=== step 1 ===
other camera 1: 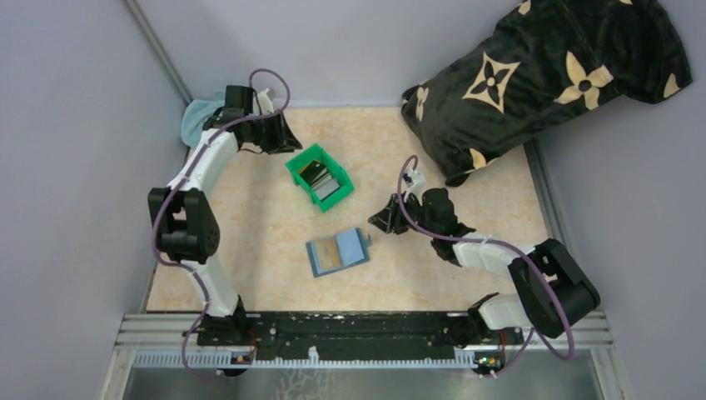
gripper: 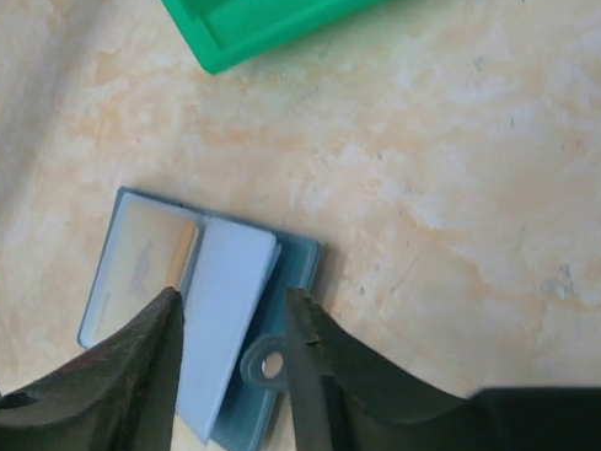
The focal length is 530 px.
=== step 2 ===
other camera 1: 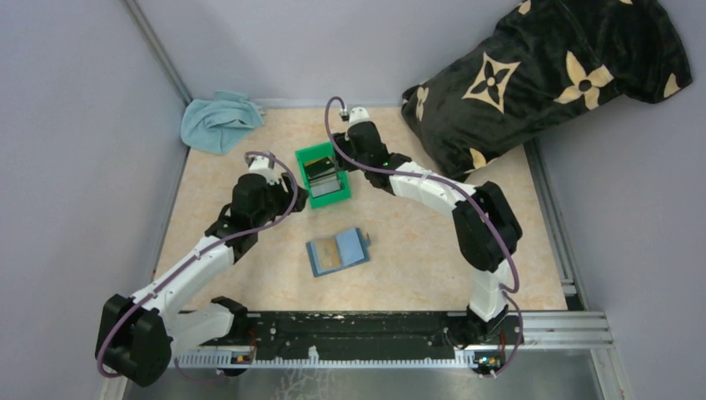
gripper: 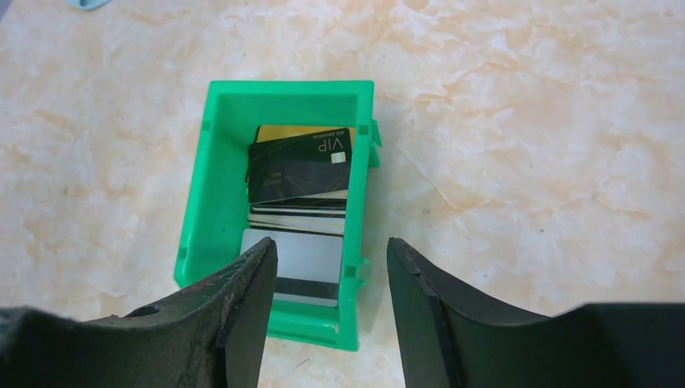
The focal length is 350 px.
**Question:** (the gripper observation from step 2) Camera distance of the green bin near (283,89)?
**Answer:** 23.5 cm or so.

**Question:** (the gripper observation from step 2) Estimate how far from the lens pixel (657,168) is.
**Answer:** 25.8 cm from the camera.

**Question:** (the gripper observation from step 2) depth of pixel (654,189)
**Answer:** Depth: 25.6 cm.

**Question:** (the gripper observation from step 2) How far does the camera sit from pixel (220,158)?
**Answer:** That's 25.4 cm.

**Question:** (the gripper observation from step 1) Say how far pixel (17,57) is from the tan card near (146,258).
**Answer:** Around 30.0 cm, point to point.

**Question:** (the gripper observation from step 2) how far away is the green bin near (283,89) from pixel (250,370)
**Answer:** Close to 18.1 cm.

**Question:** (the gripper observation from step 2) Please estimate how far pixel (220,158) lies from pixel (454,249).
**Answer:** Around 19.0 cm, point to point.

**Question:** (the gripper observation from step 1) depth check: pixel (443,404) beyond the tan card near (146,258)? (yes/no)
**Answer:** no

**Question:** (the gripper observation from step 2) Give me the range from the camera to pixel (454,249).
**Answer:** Roughly 27.4 cm.

